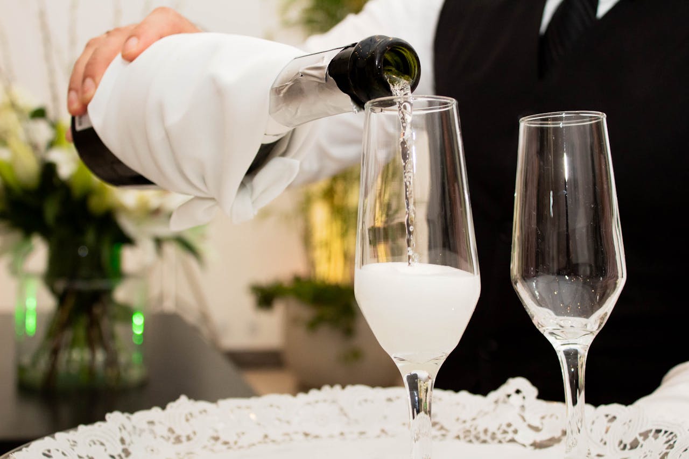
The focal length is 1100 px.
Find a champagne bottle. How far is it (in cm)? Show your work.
Pixel: (288, 98)
Opposite edges: (88, 164), (418, 57)
Size in the image = sqrt((418 - 88)^2 + (164 - 57)^2) = 347 px
Physical size: about 21.7 cm
Depth = focal length * physical size / size in the image = 1100 * 21.7 / 347 = 68.8 cm
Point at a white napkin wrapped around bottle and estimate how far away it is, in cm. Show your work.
Pixel: (198, 120)
Opposite edges: (140, 56), (268, 200)
Size in the image = sqrt((268 - 140)^2 + (200 - 56)^2) = 193 px
Physical size: about 12.8 cm
Depth = focal length * physical size / size in the image = 1100 * 12.8 / 193 = 73.0 cm
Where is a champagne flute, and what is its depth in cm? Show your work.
Pixel: (415, 241)
Opposite edges: (406, 95), (423, 456)
Size in the image = sqrt((423 - 406)^2 + (456 - 95)^2) = 361 px
Physical size: about 21.5 cm
Depth = focal length * physical size / size in the image = 1100 * 21.5 / 361 = 65.5 cm
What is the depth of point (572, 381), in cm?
70.3
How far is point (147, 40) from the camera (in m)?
0.784
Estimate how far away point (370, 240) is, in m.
0.659
